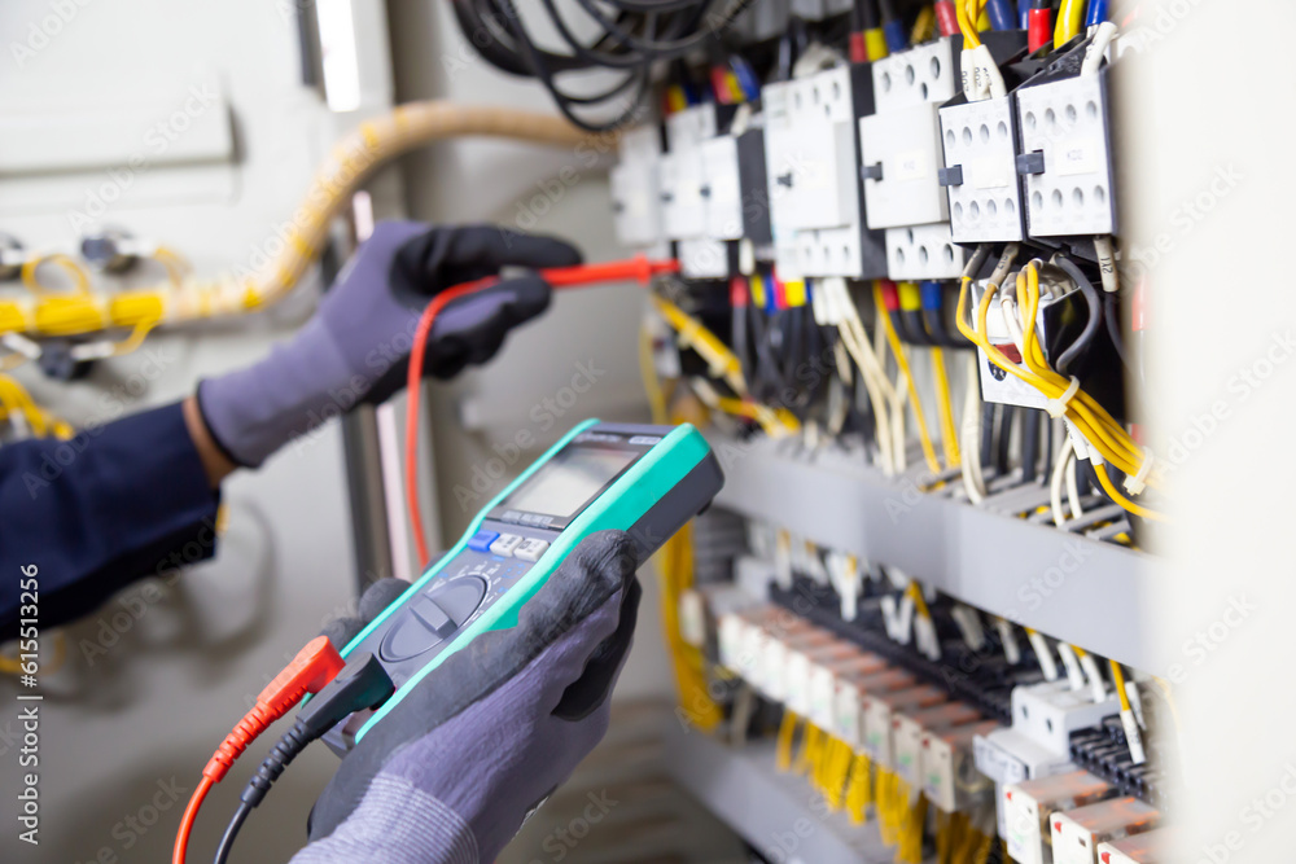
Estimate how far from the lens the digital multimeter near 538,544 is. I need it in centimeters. approx. 50.2 centimeters
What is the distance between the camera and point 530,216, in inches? approx. 31.4 inches
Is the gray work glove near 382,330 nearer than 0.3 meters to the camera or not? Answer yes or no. no
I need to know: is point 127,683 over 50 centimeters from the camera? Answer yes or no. yes
